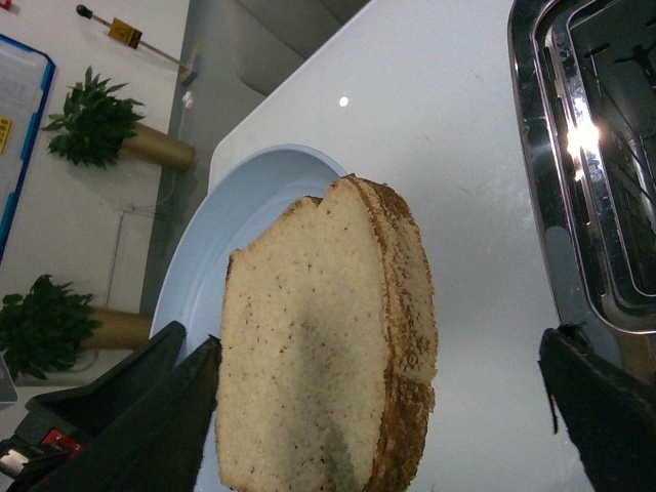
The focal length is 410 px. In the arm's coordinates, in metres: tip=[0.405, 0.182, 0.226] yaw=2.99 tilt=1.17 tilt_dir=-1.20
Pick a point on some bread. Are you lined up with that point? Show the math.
Bread: at (328, 338)
Where the gripper would land if lowered vertically: (364, 342)
Error right in the picture ≈ -0.016 m
Error up in the picture ≈ 0.004 m
Picture right, in the arm's axes = (cos(yaw), sin(yaw)) = (cos(2.99), sin(2.99)) = (-0.989, 0.151)
Picture up, in the arm's axes = (-sin(yaw), cos(yaw)) = (-0.151, -0.989)
Move = error right × picture right + error up × picture up = -0.016 × (-0.989, 0.151) + 0.004 × (-0.151, -0.989) = (0.015, -0.006) m
Target = tip + move = (0.405, 0.182) + (0.015, -0.006) = (0.420, 0.176) m
Length of the move = √(0.015² + (-0.006)²) = 0.016 m
Lined up (within 0.02 m)? 0.016 < 0.02, so yes
